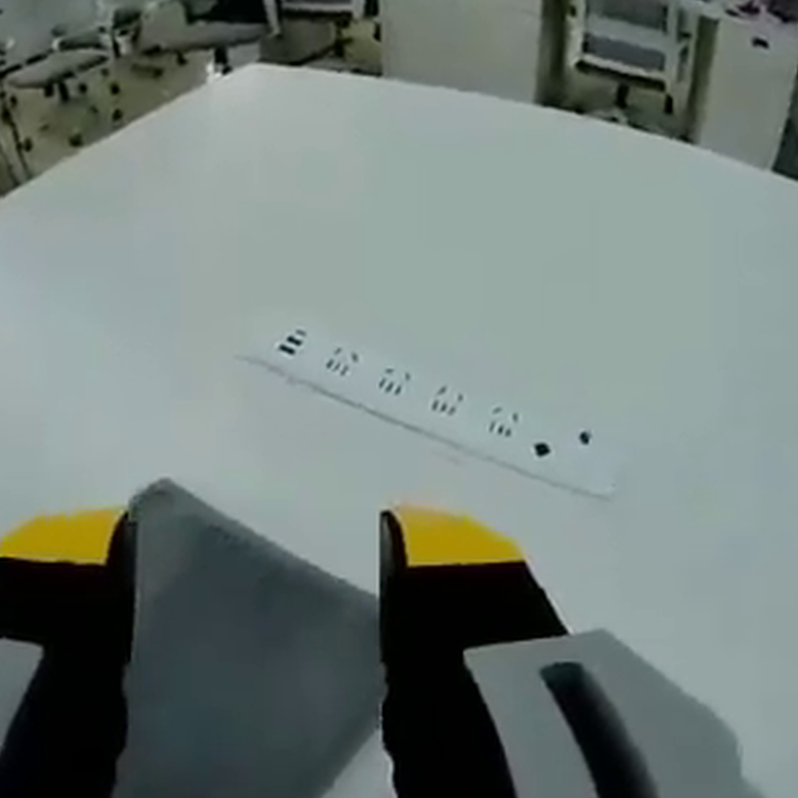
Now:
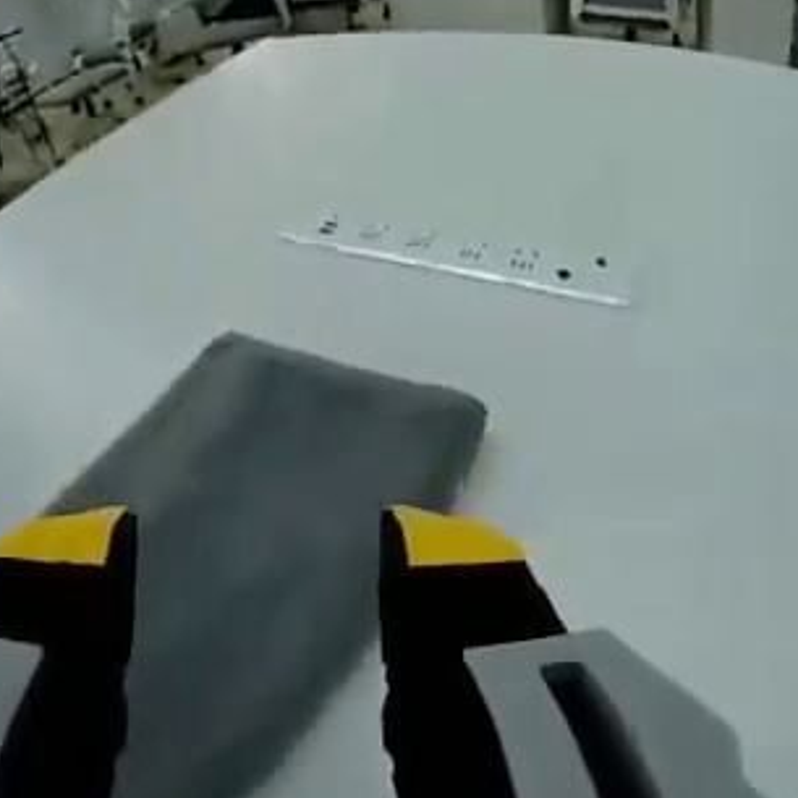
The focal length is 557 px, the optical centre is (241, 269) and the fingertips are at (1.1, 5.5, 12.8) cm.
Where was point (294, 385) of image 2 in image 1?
[236, 563]
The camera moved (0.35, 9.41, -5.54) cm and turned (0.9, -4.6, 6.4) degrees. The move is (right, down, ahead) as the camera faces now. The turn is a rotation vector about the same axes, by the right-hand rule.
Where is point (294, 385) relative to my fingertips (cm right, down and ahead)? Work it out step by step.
Match in image 1: (236, 563)
Lens distortion: too large to triangulate
Depth ≈ 31.4 cm
Right of the camera ≈ 3.1 cm
Down from the camera ≈ 6.7 cm
Offset = (right, down, depth) − fingertips = (3.1, 6.7, 31.4) − (1.1, 5.5, 12.8) = (2.0, 1.2, 18.6) cm
Is that point where the fingertips would close? no
